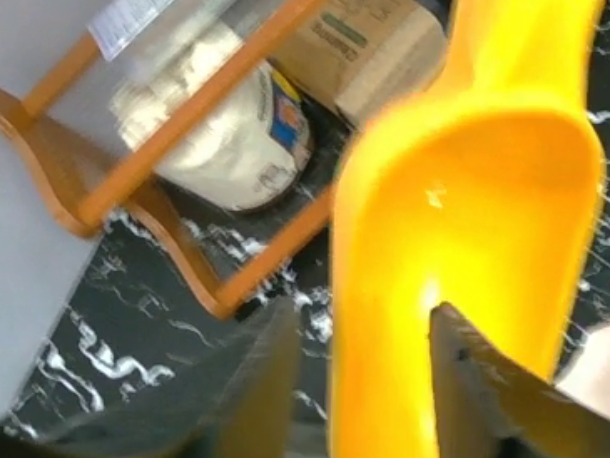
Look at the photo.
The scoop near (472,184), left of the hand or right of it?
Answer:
Pretty sure it's right.
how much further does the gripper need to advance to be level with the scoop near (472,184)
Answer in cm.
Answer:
2.0 cm forward.
